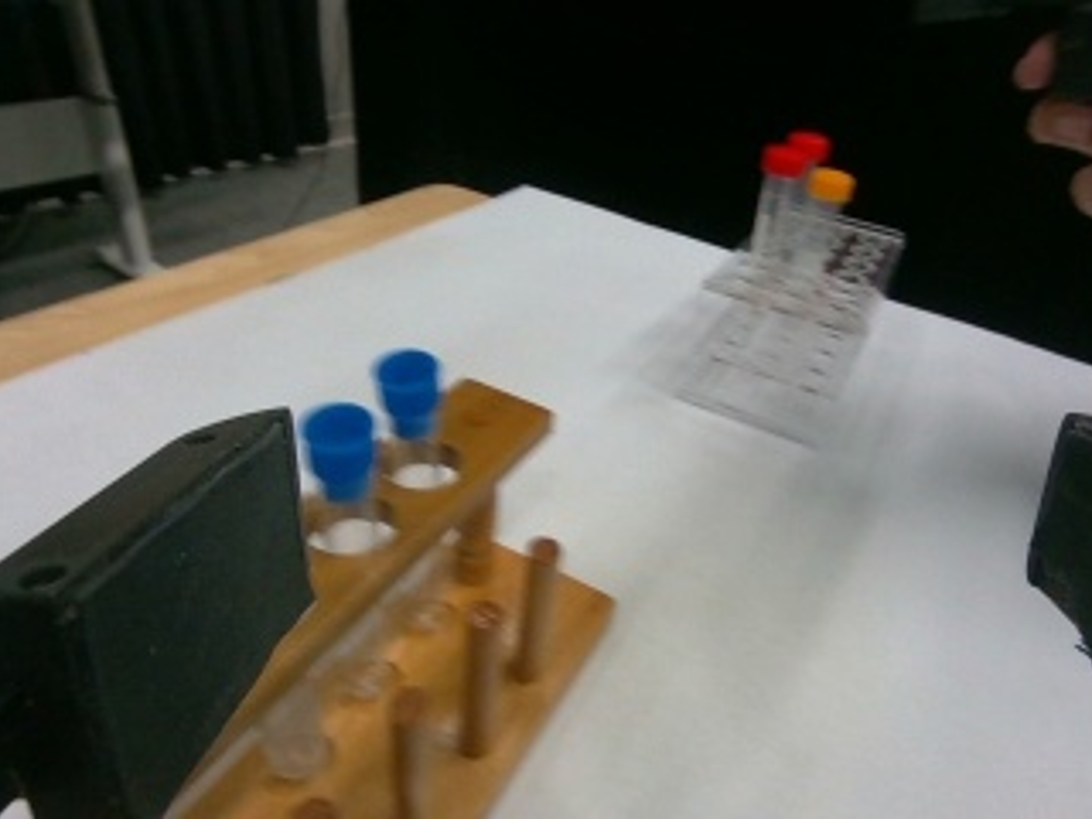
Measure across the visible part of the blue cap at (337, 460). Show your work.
Real size ≈ 2.1 cm
Opposite edges: (337, 404), (337, 499)
Apparent size = 499 - 404 = 95 px
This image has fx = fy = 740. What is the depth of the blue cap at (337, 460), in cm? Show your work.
Depth = focal length · real size / apparent size = 740 · 2.1 / 95 = 16.4 cm
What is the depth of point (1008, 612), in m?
0.309
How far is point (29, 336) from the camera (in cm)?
42.6
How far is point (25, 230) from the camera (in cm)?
184.6
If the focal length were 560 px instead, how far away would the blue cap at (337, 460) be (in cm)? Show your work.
Depth = focal length · real size / apparent size = 560 · 2.1 / 95 = 12.4 cm
